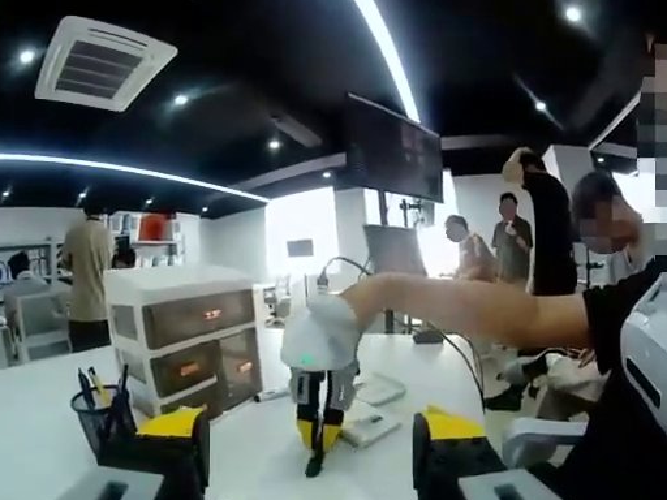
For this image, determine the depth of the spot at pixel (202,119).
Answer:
About 284.8 centimetres.
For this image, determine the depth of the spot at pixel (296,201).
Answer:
About 563.2 centimetres.
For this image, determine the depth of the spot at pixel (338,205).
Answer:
About 540.9 centimetres.
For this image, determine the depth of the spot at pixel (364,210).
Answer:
About 524.4 centimetres.
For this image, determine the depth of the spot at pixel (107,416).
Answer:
About 18.8 centimetres.
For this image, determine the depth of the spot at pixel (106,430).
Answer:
About 18.3 centimetres.
